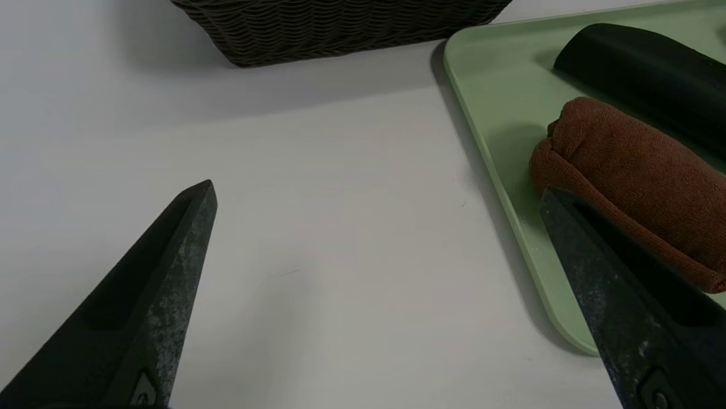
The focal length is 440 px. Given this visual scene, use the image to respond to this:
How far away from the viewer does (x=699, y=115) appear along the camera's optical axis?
30.9 centimetres

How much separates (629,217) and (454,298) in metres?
0.107

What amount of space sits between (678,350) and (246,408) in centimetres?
21.5

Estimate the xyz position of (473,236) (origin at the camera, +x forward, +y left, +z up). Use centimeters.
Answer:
(29.0, -7.2, -2.1)

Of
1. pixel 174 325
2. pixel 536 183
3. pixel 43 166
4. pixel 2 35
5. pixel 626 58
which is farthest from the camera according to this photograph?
pixel 2 35

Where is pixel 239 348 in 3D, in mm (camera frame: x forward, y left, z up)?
(248, 71, -83)

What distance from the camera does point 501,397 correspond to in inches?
9.58

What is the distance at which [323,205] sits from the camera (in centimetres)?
29.4

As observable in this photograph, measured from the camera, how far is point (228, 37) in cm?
30.0

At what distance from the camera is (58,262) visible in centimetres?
26.5

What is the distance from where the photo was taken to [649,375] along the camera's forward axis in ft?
0.269

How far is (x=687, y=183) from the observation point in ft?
0.789

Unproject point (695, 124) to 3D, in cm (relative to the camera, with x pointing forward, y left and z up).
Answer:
(31.3, -23.1, 5.5)

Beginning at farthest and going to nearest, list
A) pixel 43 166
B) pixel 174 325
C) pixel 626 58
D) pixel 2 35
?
pixel 2 35
pixel 626 58
pixel 43 166
pixel 174 325

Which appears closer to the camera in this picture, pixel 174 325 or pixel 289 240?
pixel 174 325

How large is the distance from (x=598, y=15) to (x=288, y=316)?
36.0 cm

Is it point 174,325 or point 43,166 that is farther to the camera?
point 43,166

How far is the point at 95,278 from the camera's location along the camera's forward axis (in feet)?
0.859

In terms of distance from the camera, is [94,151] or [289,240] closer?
[289,240]

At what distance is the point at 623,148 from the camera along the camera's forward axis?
0.247m

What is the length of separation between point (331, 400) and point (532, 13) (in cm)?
36.0

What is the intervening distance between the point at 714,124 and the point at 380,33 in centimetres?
24.2

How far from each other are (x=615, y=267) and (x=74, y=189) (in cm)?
32.0
